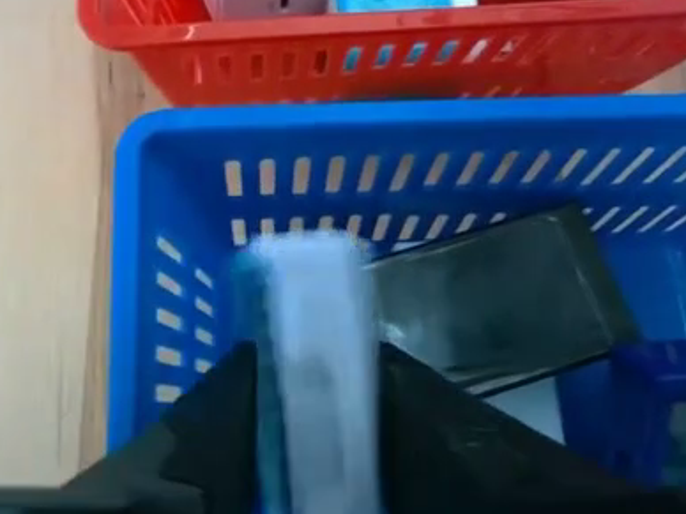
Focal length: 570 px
Who's closer to the camera, point (248, 493) or point (669, 228)?
Answer: Point (248, 493).
Is point (494, 87) farther from the camera than point (435, 315), or is it the other way around?
Answer: Point (494, 87).
how much farther is point (106, 76) compared to point (579, 181)
Answer: 1.2 inches.
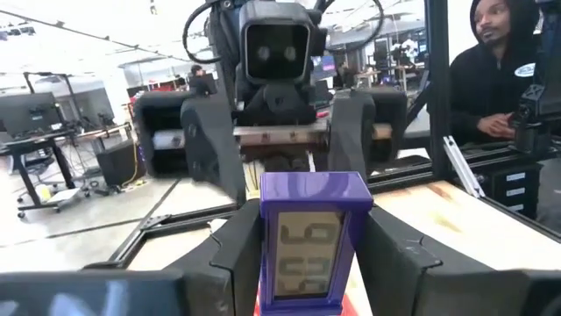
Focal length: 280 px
Who's closer to the camera, point (389, 126) or point (122, 26)?
Answer: Point (389, 126).
Is point (471, 304) farther from the camera than point (133, 243), or is it the other way around?
Answer: Point (133, 243).
how much farther is point (493, 213) compared to point (215, 152)
Answer: 14.0 inches.
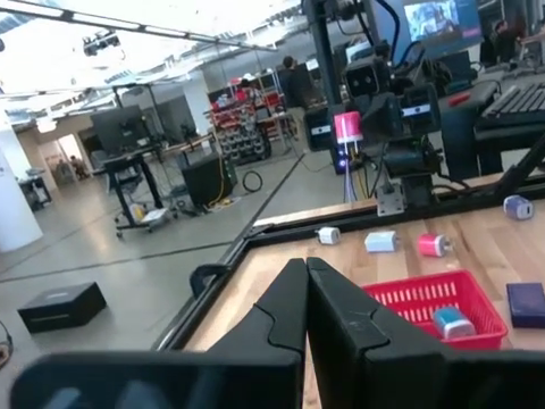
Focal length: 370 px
Who's closer to the camera, point (517, 289) or point (176, 208)?
Answer: Point (517, 289).
Is point (73, 151) farther from the camera than point (109, 131), or is it the other way around?
Answer: Point (73, 151).
how much farther is point (295, 222) compared to point (278, 301)
Answer: 30.1 inches.
